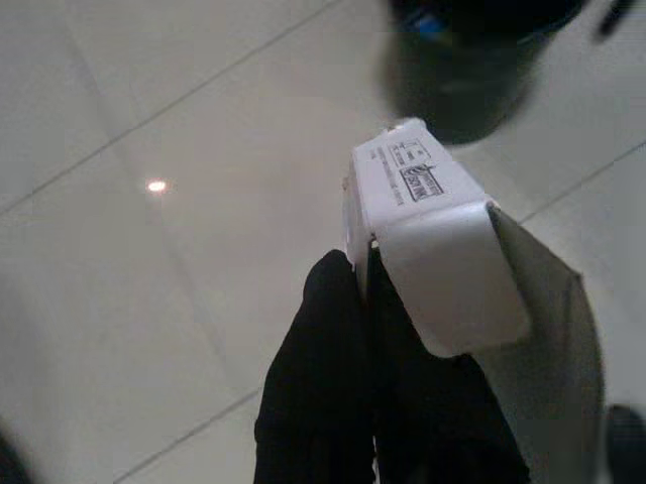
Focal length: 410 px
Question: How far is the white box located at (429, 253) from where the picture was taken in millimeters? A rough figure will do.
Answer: 74 millimeters.

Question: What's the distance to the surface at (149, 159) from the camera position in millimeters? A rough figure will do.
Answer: 764 millimeters.

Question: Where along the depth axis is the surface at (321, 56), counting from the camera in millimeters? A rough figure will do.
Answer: 780 millimeters.

